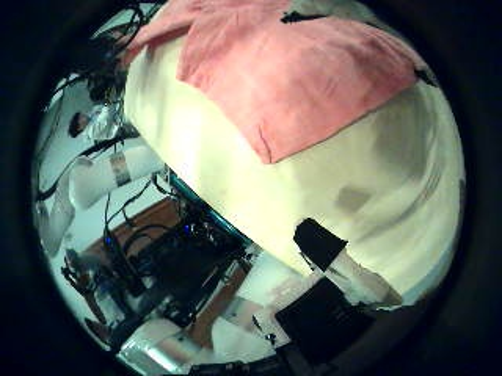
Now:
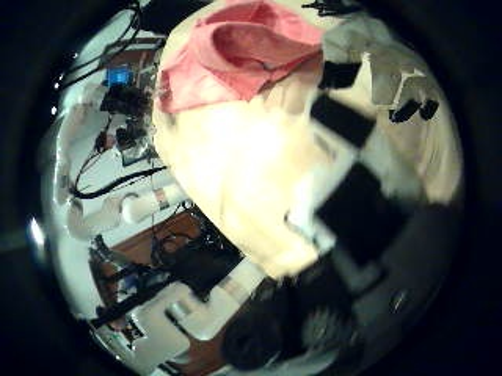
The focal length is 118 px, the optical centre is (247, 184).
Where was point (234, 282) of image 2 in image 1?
[257, 307]
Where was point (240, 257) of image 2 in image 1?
[247, 254]
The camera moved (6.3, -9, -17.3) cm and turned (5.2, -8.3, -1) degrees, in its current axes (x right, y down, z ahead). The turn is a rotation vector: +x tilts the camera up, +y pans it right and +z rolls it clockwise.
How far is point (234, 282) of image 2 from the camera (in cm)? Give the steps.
In image 1: (257, 307)
Lens distortion: too large to triangulate
Estimated depth ≈ 27.1 cm
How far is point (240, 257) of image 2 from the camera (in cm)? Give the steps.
In image 1: (247, 254)
Lens distortion: too large to triangulate
Estimated depth ≈ 43.6 cm
